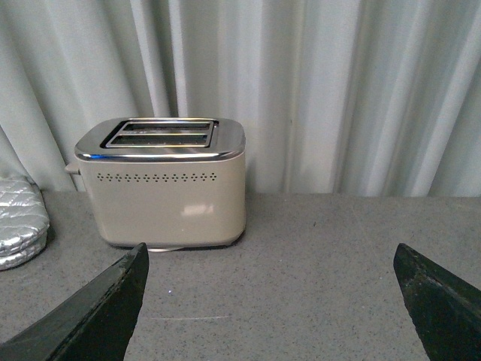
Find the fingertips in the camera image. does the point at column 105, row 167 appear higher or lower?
Higher.
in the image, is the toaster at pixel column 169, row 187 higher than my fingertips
Yes.
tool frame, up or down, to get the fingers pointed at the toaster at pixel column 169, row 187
Down.
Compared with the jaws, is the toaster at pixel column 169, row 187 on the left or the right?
Left!
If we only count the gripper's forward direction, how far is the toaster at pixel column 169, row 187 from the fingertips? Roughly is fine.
Approx. 29cm.
